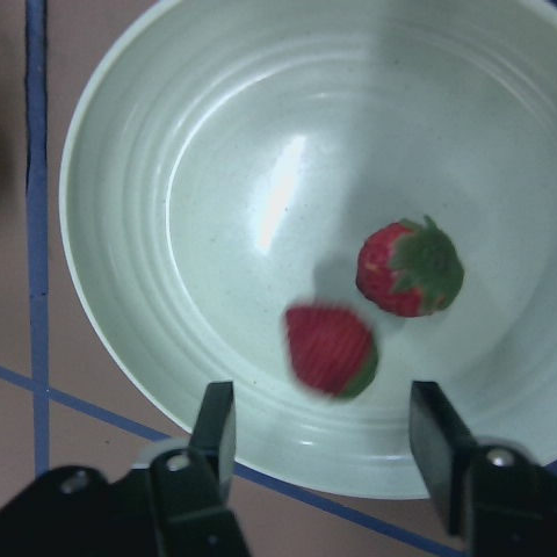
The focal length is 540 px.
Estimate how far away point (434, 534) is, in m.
0.264
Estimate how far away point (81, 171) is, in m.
0.186
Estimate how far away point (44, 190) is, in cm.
22.1
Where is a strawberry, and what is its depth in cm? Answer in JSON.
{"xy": [410, 269], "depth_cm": 17.0}
